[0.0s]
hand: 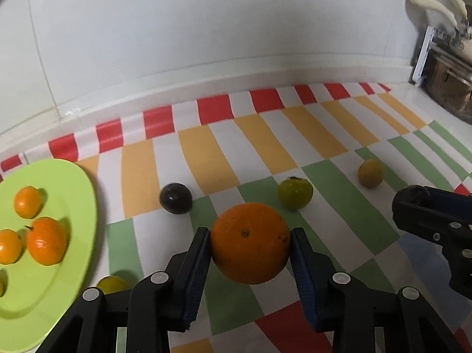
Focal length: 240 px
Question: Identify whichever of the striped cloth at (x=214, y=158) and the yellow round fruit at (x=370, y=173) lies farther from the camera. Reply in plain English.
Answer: The striped cloth is deeper.

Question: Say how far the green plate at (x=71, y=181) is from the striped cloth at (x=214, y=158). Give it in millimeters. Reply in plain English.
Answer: It's about 155 millimetres.

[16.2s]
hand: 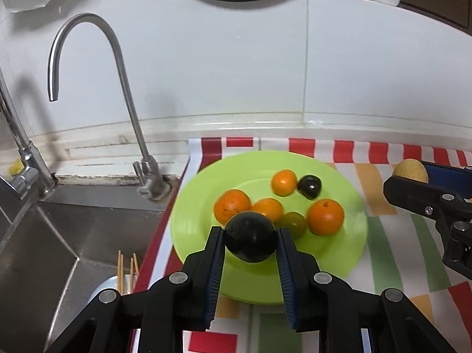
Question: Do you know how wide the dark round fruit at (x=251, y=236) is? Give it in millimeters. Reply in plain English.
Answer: Approximately 28 millimetres.

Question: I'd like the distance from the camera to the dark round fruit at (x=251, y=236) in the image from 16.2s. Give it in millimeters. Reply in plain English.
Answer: The camera is 111 millimetres from the dark round fruit at (x=251, y=236) in the image from 16.2s.

